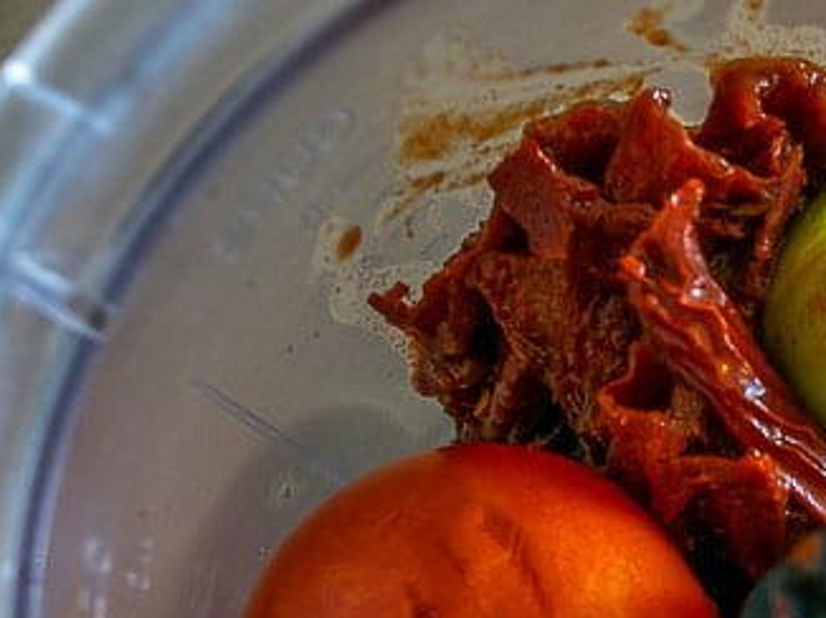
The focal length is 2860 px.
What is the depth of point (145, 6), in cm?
30.8
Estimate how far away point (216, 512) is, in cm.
34.5
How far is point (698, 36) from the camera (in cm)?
34.9
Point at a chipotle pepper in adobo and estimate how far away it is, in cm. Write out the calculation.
Position in the image: (657, 307)
Opposite edges: (667, 94), (708, 581)
Size in pixels = √((708 − 667)² + (581 − 94)²) = 489 px
Physical size ≈ 5.7 cm
Depth = focal length × physical size ÷ size in pixels = 2860 × 5.7 ÷ 489 = 33.3 cm
